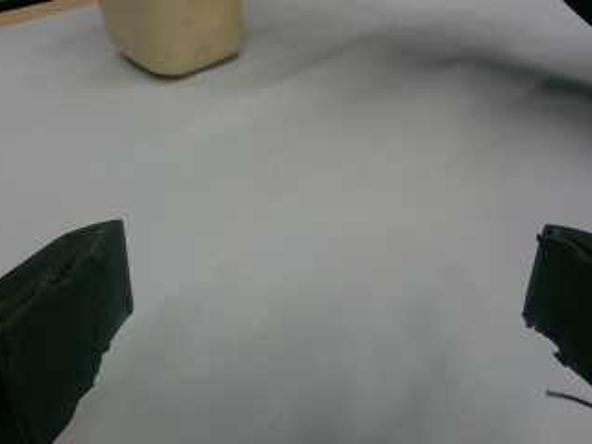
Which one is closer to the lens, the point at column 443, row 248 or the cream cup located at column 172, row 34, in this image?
The point at column 443, row 248.
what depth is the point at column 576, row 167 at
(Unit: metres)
Approximately 0.240 metres.
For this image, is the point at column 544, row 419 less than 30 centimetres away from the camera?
Yes.
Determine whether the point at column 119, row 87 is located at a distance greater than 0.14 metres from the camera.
Yes.
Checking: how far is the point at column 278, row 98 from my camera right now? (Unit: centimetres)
Approximately 27.4 centimetres.
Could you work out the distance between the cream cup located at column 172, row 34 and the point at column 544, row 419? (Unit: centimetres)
Approximately 28.0 centimetres.
